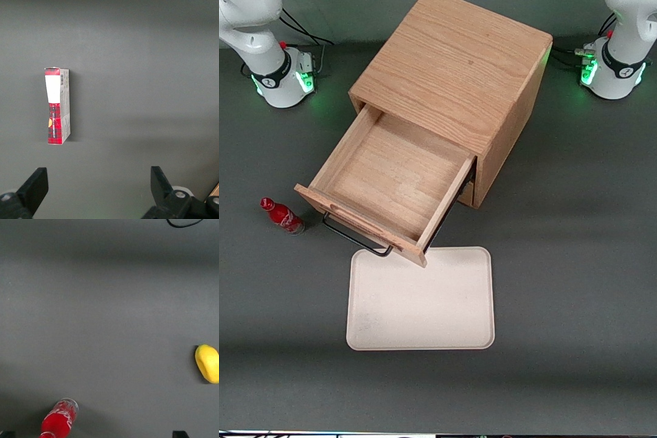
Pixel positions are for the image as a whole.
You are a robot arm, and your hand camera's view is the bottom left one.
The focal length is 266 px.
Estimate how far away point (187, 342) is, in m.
0.588
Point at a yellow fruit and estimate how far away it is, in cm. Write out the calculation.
Location: (210, 363)
Edges: (200, 344), (218, 383)
Size in pixels = √((218 - 200)² + (383 - 344)²) = 43 px
True size ≈ 8.8 cm
Depth = focal length × true size / size in pixels = 266 × 8.8 / 43 = 54.4 cm
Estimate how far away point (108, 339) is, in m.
0.592
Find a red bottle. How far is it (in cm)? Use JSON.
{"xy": [56, 425], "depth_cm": 46.4}
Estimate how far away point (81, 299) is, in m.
0.588
